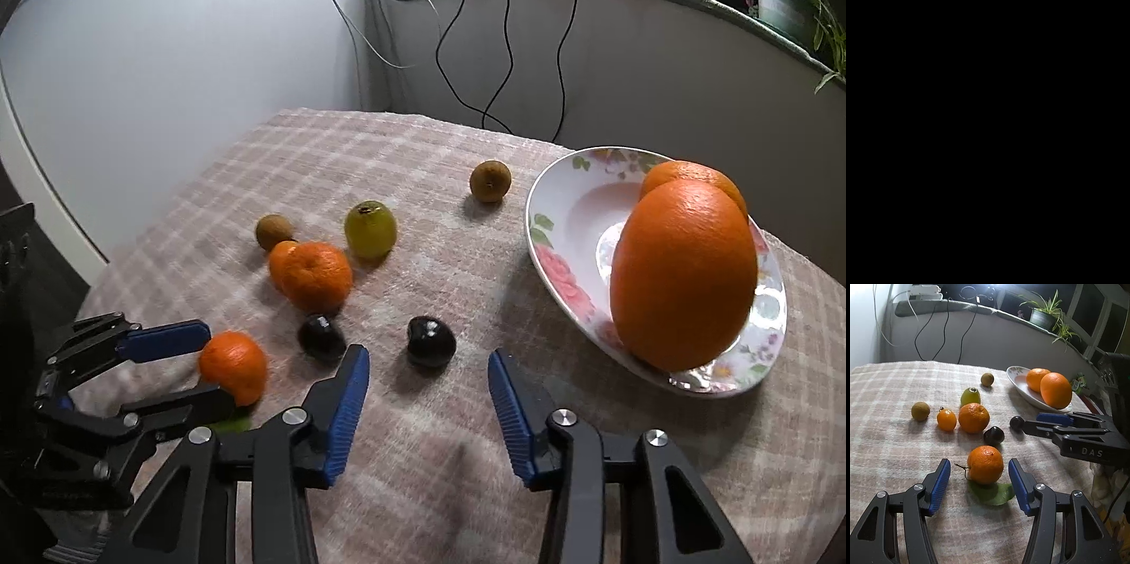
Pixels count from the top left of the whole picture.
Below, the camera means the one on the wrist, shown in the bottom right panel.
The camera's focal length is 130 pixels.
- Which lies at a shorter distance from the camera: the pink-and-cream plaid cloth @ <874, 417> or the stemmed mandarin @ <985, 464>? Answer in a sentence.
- Measured from the camera, the closer of the pink-and-cream plaid cloth @ <874, 417> and the stemmed mandarin @ <985, 464> is the stemmed mandarin.
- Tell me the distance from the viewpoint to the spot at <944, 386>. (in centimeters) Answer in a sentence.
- The spot at <944, 386> appears at a camera distance of 22.9 centimeters.
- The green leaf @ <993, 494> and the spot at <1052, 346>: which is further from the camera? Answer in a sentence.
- Of the green leaf @ <993, 494> and the spot at <1052, 346>, the one farther from the camera is the spot at <1052, 346>.
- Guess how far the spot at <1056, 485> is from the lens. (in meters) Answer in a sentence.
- The estimated depth of the spot at <1056, 485> from the camera is 0.151 meters.
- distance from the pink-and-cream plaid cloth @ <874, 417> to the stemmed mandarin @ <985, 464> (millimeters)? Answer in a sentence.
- The distance separating the pink-and-cream plaid cloth @ <874, 417> and the stemmed mandarin @ <985, 464> is roughly 165 millimeters.
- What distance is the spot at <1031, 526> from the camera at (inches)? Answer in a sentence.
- The estimated depth of the spot at <1031, 526> from the camera is 4.1 inches.
